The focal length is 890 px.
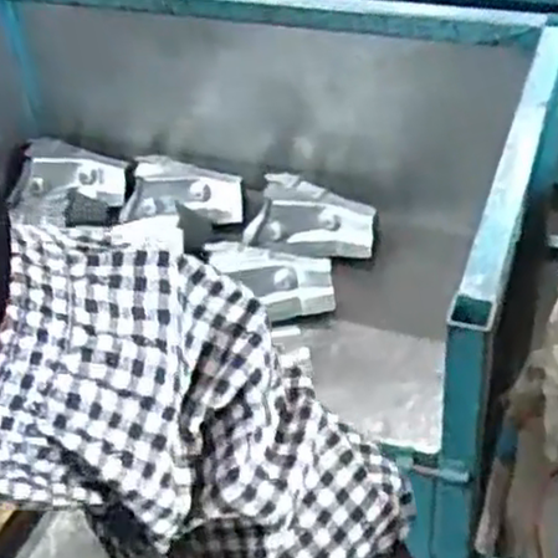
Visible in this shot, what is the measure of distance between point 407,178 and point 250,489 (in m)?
1.261

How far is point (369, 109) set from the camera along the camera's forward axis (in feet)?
4.843

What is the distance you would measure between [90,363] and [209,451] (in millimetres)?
66

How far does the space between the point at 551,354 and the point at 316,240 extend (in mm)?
596

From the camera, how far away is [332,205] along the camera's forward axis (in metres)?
1.436

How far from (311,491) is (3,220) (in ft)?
0.555

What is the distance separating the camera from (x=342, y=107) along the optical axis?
58.60 inches

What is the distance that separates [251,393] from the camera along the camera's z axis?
0.329m

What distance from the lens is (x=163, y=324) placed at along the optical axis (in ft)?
1.027

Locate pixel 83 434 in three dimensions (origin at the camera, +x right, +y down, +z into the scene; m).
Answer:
(-0.062, 0.049, 0.291)

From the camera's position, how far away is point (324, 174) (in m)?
1.597

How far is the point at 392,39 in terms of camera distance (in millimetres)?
1302

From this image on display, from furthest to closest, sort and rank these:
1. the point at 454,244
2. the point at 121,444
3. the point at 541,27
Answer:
the point at 454,244 > the point at 541,27 > the point at 121,444

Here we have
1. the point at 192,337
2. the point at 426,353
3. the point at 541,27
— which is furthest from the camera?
the point at 426,353

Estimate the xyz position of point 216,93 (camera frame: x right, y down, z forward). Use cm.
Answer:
(-10.6, -31.6, 151.2)

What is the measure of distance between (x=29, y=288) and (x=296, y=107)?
1269 mm

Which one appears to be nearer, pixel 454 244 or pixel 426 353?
pixel 426 353

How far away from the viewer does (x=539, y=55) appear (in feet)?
3.941

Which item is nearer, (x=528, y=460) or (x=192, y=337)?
(x=192, y=337)

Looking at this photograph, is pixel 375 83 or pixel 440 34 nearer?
pixel 440 34

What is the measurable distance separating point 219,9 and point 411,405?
2.181 ft

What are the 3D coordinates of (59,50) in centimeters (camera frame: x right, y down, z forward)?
(-38.6, -40.1, 155.8)

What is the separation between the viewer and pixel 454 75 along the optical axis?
4.413ft
